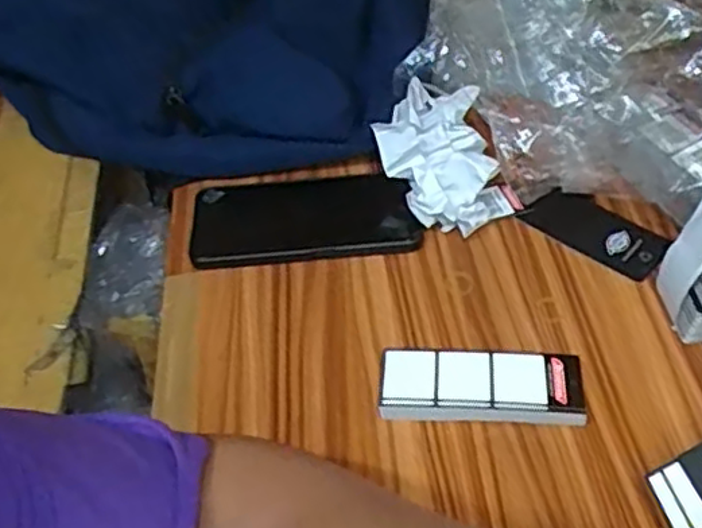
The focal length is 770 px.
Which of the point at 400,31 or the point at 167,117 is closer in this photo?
the point at 167,117

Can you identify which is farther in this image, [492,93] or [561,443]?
[492,93]

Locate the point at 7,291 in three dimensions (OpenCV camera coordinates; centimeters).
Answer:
(-24.8, 2.0, 56.3)

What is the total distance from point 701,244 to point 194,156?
38.2 cm

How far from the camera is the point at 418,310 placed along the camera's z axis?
543 millimetres

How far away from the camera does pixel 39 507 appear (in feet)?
0.908

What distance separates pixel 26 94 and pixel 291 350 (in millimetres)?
373

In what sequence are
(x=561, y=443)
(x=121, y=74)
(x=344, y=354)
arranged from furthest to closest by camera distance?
(x=121, y=74), (x=344, y=354), (x=561, y=443)

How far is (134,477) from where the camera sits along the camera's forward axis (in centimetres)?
32.2

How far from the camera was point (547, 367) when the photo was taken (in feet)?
1.555

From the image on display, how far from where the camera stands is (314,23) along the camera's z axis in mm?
656

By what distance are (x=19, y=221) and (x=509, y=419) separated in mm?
408

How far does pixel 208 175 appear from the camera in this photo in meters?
0.633

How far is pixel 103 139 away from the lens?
2.076 ft

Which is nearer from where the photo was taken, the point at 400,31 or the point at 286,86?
the point at 286,86

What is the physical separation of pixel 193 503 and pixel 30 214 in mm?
367

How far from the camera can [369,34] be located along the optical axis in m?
0.662

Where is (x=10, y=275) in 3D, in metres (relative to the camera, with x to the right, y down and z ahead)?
(-0.251, 0.008, 0.574)

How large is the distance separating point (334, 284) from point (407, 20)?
0.919 ft

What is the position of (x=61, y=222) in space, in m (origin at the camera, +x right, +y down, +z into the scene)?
(-0.226, -0.032, 0.606)

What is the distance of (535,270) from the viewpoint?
543 mm

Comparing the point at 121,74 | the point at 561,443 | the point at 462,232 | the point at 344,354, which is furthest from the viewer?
the point at 121,74

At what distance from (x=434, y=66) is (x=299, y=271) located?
7.57 inches
